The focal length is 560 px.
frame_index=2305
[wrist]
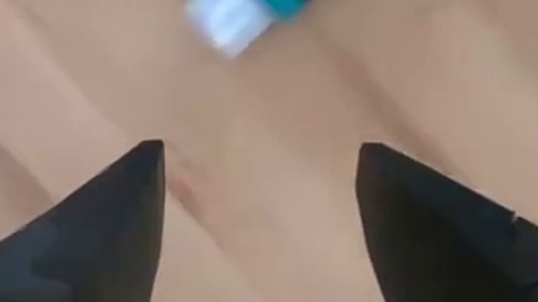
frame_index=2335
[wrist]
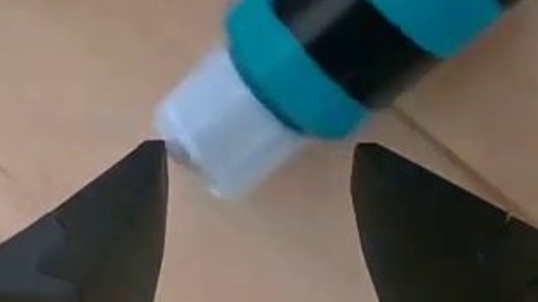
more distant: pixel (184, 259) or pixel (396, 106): Pixel (184, 259).
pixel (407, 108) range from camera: 124 mm.
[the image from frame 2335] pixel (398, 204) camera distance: 89 mm.
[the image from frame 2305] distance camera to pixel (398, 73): 226 mm.
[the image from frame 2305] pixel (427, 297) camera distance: 84 mm.
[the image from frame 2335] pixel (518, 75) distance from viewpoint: 117 mm.
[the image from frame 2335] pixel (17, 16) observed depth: 147 mm.
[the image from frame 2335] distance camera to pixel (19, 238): 66 mm.
